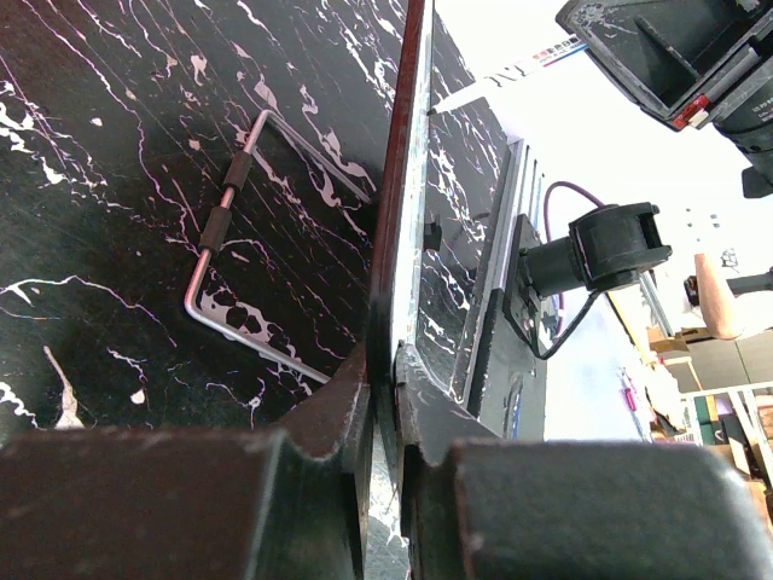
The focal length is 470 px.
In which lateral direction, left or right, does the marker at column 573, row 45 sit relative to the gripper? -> right
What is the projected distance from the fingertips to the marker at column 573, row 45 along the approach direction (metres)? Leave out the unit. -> 0.197
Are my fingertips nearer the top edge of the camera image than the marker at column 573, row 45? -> no
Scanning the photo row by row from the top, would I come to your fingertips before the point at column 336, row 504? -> yes
